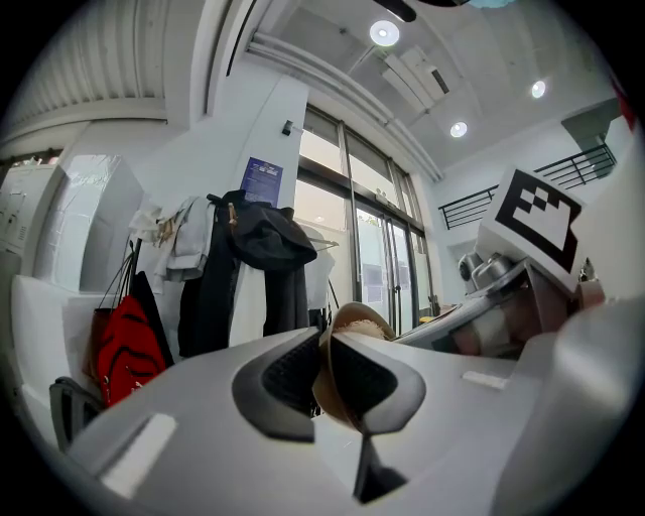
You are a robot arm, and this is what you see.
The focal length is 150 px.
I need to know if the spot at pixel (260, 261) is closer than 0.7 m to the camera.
Yes
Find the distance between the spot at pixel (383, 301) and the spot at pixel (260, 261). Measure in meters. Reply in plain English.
Straight-line distance, the spot at pixel (383, 301) to the spot at pixel (260, 261): 2.10 m.
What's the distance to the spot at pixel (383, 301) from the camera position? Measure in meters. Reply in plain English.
Measured from the camera, the spot at pixel (383, 301) is 2.15 m away.
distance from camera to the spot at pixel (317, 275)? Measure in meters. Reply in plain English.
The estimated depth of the spot at pixel (317, 275) from the camera is 0.92 m.
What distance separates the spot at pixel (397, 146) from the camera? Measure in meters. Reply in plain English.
In camera coordinates, the spot at pixel (397, 146) has a depth of 3.41 m.
